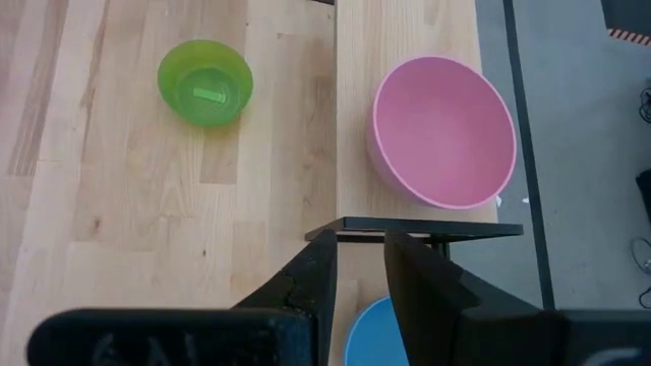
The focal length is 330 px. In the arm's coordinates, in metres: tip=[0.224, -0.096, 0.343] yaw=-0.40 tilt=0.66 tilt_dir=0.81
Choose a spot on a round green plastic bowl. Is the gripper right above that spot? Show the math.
Round green plastic bowl: at (205, 81)
Going straight down, the gripper lands at: (263, 264)
Error right in the picture ≈ -0.095 m
Error up in the picture ≈ 0.252 m
Picture right, in the arm's axes = (cos(yaw), sin(yaw)) = (cos(-0.40), sin(-0.40)) = (0.921, -0.389)
Picture up, in the arm's axes = (-sin(yaw), cos(yaw)) = (0.389, 0.921)
Move = error right · picture right + error up · picture up = -0.095 · (0.921, -0.389) + 0.252 · (0.389, 0.921) = (0.011, 0.269) m
Goal = tip + move = (0.224, -0.096) + (0.011, 0.269) = (0.235, 0.173) m
Distance to move = √(0.011² + 0.269²) = 0.269 m
Lined up (within 0.02 m)? 0.269 ≥ 0.02, so no
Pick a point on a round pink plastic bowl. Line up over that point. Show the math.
Round pink plastic bowl: at (442, 130)
Going straight down, the gripper lands at: (263, 264)
Error right in the picture ≈ 0.172 m
Error up in the picture ≈ 0.140 m
Picture right, in the arm's axes = (cos(yaw), sin(yaw)) = (cos(-0.40), sin(-0.40)) = (0.921, -0.389)
Picture up, in the arm's axes = (-sin(yaw), cos(yaw)) = (0.389, 0.921)
Move = error right · picture right + error up · picture up = 0.172 · (0.921, -0.389) + 0.140 · (0.389, 0.921) = (0.213, 0.062) m
Goal = tip + move = (0.224, -0.096) + (0.213, 0.062) = (0.437, -0.034) m
Distance to move = √(0.213² + 0.062²) = 0.222 m
Lined up already (within 0.02 m)? 0.222 ≥ 0.02, so no
